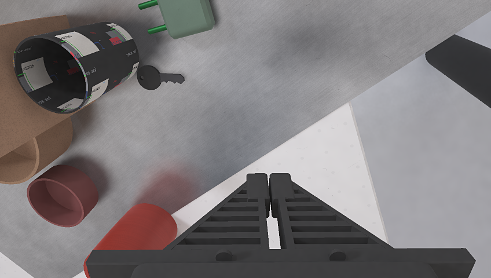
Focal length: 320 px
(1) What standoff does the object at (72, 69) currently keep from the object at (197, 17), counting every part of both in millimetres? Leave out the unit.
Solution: 20
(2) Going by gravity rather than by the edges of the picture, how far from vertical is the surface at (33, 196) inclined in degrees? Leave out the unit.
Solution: 0
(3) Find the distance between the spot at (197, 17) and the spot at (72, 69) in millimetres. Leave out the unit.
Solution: 116
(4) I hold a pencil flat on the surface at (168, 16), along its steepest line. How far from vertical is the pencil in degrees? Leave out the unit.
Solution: 90
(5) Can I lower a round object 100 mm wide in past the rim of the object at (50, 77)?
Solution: no
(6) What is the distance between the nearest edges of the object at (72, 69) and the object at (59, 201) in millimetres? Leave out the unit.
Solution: 117
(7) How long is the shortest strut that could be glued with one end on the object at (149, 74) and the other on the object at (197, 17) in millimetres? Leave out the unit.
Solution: 29
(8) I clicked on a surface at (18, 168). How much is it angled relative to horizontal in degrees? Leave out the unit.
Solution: 89
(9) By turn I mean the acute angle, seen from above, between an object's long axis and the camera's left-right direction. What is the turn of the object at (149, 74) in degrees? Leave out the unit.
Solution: 9
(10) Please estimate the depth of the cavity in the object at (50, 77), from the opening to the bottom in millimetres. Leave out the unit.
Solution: 67
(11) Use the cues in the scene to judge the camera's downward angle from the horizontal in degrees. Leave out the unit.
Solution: 61
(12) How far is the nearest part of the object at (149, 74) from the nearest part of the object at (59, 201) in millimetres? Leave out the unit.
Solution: 134
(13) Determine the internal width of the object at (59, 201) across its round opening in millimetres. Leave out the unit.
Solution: 60
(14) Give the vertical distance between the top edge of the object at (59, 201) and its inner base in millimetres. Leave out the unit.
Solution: 24
